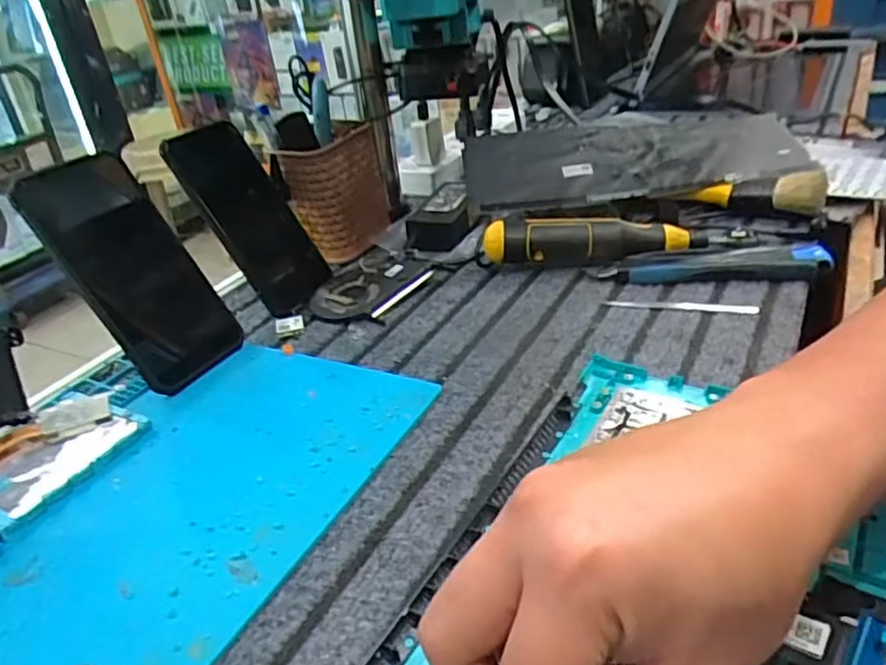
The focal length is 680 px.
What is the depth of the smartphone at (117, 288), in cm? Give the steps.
Edges: (54, 165), (209, 370)
Actual span across the view: about 17.8 cm
Span in the image = sqrt((209 - 54)^2 + (370 - 165)^2) = 257 px
Depth = focal length * actual span / span in the image = 680 * 17.8 / 257 = 47.1 cm
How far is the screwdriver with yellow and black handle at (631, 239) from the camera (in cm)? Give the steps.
Edges: (482, 244), (747, 239)
Actual span across the view: about 21.5 cm
Span in the image = sqrt((747 - 482)^2 + (244 - 239)^2) = 265 px
Depth = focal length * actual span / span in the image = 680 * 21.5 / 265 = 55.2 cm
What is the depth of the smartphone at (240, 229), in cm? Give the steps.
Edges: (189, 130), (308, 303)
Actual span across the view: about 17.5 cm
Span in the image = sqrt((308 - 189)^2 + (303 - 130)^2) = 210 px
Depth = focal length * actual span / span in the image = 680 * 17.5 / 210 = 56.7 cm
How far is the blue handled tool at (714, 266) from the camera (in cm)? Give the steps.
Edges: (603, 269), (834, 262)
Actual span across the view: about 17.7 cm
Span in the image = sqrt((834 - 603)^2 + (269 - 262)^2) = 231 px
Depth = focal length * actual span / span in the image = 680 * 17.7 / 231 = 52.1 cm
